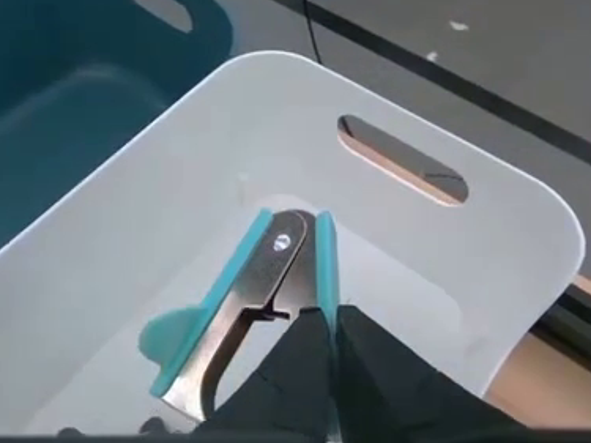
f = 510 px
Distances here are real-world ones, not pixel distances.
the spot at (x=159, y=286) ↔ the spot at (x=104, y=123) distance = 11.0 cm
direct distance the spot at (x=142, y=145)–the spot at (x=256, y=193) = 8.0 cm
depth reading for the spot at (x=300, y=148) = 22.3 cm
